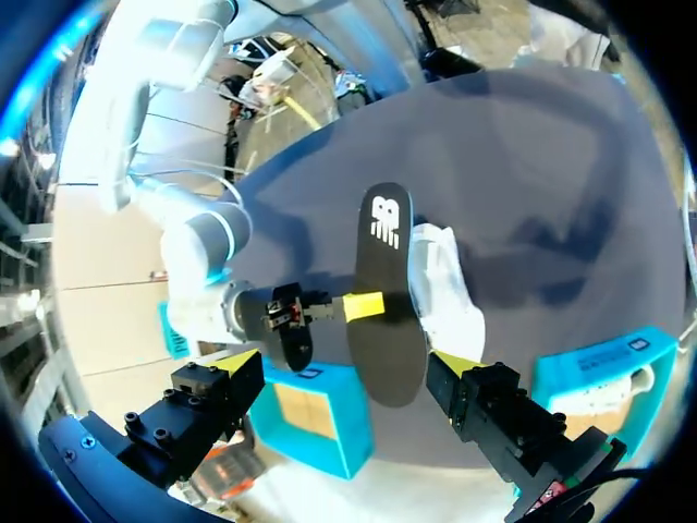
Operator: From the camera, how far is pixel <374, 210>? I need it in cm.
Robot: 24.7 cm
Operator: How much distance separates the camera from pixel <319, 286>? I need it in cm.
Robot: 58.0 cm
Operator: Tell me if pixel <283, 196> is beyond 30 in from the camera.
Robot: no
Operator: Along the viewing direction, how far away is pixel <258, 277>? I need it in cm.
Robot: 71.3 cm
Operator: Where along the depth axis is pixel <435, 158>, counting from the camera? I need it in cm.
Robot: 41.5 cm
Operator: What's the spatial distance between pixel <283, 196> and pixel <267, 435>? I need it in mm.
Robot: 799 mm
